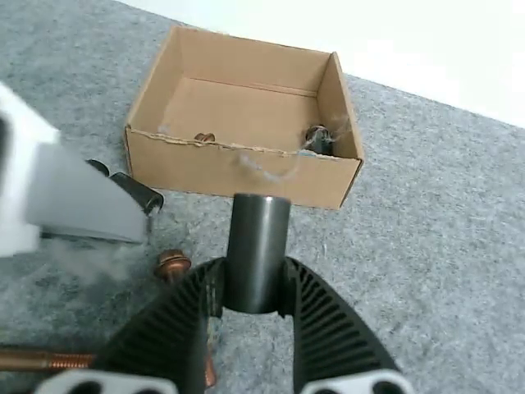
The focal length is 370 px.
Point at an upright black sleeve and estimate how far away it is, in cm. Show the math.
Pixel: (257, 245)
Edge pixels: (249, 312), (262, 195)
Size in the image = √((262 - 249)² + (312 - 195)²) = 118 px
True size ≈ 3.8 cm
Depth = focal length × true size / size in the image = 370 × 3.8 / 118 = 11.9 cm
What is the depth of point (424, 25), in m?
0.38
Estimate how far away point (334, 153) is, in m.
0.29
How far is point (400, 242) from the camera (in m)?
0.26
